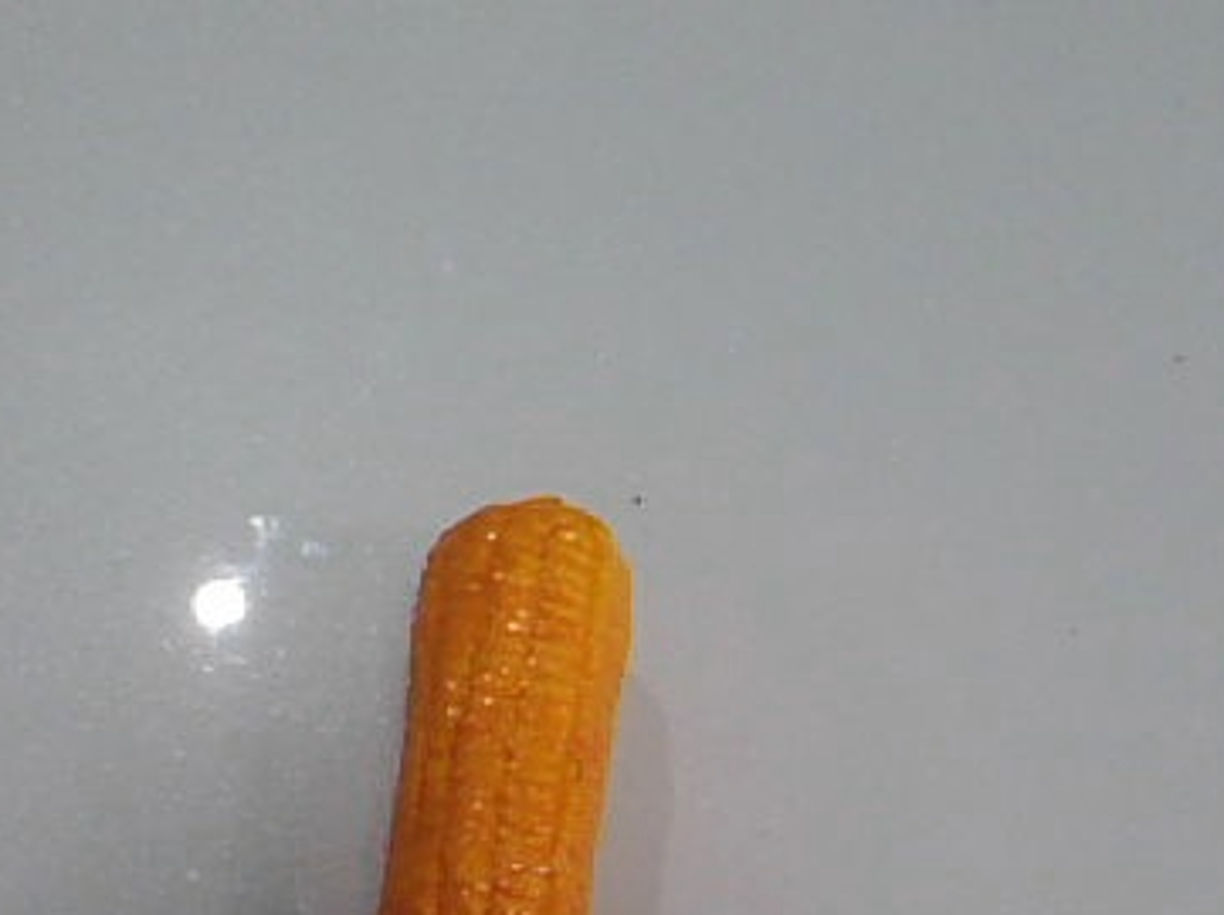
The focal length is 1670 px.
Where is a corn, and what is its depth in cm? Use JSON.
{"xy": [523, 618], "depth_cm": 32.2}
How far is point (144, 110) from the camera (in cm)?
45.2
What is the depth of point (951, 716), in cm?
35.8
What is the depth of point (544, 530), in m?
0.33
